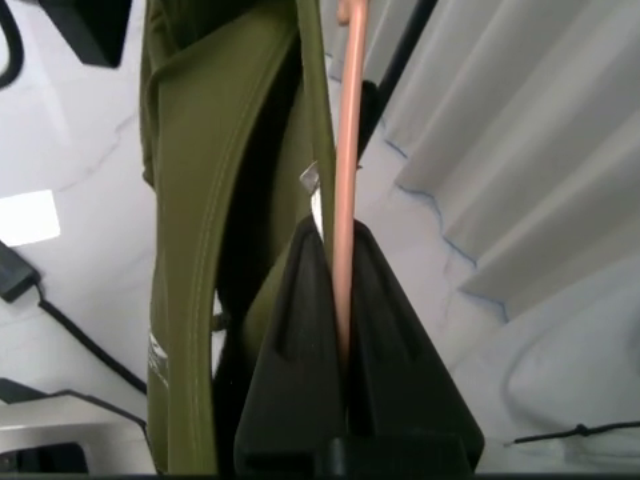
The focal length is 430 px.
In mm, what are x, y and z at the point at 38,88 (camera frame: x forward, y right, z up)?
(1394, -951, 512)

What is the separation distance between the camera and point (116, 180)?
129.3cm

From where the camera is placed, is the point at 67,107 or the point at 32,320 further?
the point at 67,107

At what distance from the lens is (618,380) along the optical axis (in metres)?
0.427

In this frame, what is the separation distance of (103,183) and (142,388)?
63.6 cm

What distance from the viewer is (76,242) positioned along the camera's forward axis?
115.9 cm

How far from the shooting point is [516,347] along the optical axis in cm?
59.8

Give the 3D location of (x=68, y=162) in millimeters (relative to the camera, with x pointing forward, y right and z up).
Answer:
(1280, -772, 240)

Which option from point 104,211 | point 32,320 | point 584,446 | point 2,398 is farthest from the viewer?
point 104,211

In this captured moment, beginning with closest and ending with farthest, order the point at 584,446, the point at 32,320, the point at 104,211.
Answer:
the point at 584,446, the point at 32,320, the point at 104,211

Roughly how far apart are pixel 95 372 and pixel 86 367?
2.7cm

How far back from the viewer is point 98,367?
39.85 inches

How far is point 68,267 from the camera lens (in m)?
1.115

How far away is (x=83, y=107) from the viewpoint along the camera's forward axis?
140.6cm

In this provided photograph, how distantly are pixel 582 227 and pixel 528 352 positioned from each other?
0.605 meters

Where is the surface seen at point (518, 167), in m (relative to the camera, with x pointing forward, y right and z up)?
(1.157, 0.515, 0.190)

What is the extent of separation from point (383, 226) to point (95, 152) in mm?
955

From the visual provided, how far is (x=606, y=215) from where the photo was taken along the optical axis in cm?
98.2

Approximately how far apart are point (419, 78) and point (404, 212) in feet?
1.434

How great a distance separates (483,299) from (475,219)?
25.3 centimetres

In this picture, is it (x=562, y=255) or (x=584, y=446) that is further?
(x=562, y=255)

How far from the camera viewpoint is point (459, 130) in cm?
129.9
